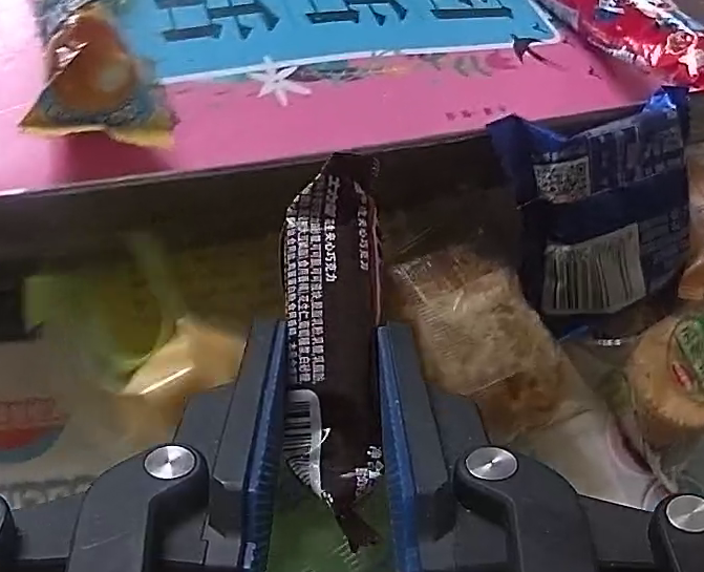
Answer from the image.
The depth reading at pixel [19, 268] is 0.144 meters.
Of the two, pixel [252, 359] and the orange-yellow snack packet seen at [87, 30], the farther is the orange-yellow snack packet seen at [87, 30].
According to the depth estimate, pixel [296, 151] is 0.181 meters from the camera.
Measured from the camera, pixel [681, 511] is 0.069 meters away.
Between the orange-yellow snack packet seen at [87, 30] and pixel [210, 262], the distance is 0.069 meters.
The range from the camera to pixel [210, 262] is 0.168 meters.
